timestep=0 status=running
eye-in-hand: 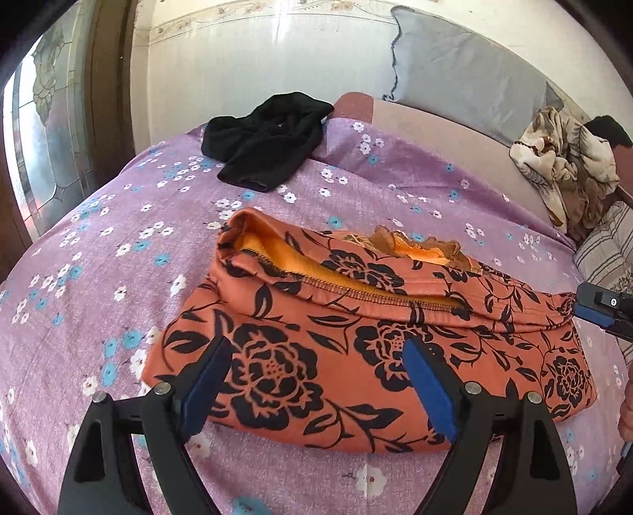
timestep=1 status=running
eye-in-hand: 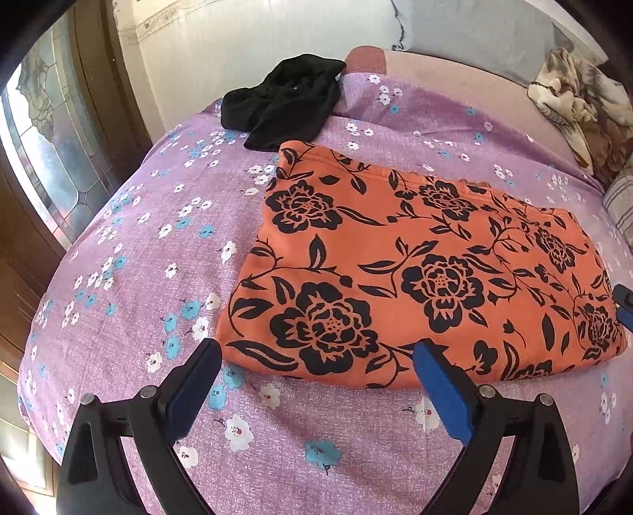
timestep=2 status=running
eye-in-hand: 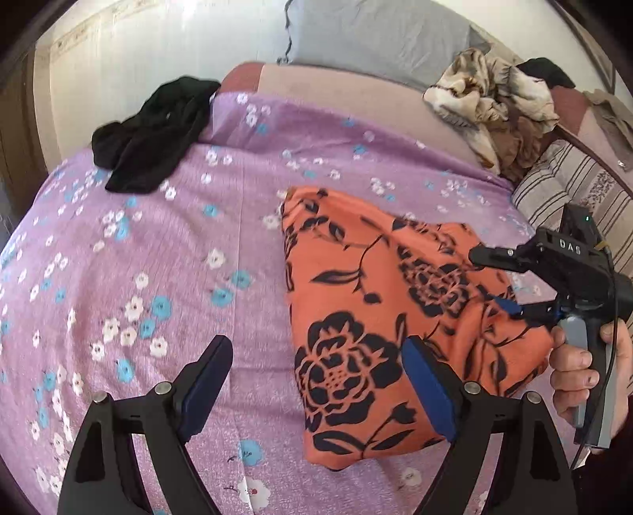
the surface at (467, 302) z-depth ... 7.0 inches
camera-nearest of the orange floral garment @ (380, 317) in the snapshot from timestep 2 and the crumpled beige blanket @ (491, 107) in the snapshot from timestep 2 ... The orange floral garment
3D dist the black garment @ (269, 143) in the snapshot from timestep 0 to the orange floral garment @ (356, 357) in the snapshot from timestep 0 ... 16.6 inches
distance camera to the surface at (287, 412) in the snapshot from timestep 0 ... 4.8 inches
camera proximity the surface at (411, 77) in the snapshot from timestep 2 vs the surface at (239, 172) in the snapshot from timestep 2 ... The surface at (239, 172) in the snapshot from timestep 2
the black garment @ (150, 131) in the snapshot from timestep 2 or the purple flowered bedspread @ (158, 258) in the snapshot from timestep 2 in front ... The purple flowered bedspread
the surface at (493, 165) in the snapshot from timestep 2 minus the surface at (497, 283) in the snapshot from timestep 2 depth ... 10.1 inches
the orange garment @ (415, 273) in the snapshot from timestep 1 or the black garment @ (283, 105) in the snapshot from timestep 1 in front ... The orange garment
